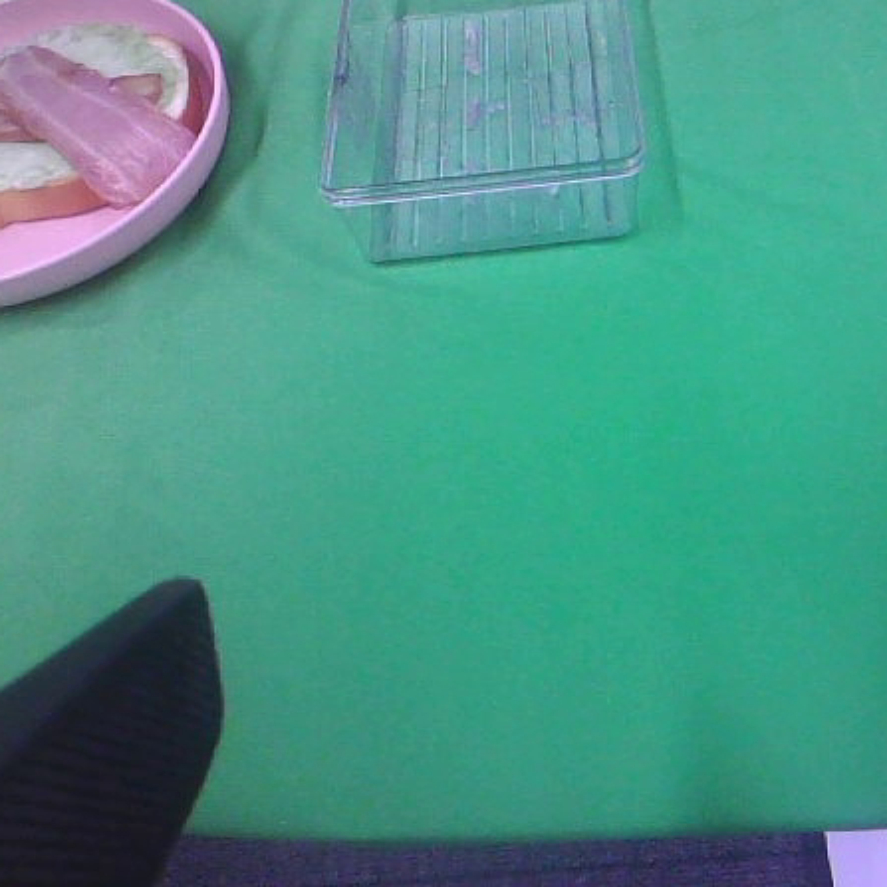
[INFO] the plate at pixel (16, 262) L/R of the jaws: Left.
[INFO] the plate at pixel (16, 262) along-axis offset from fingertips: 0.339 metres.
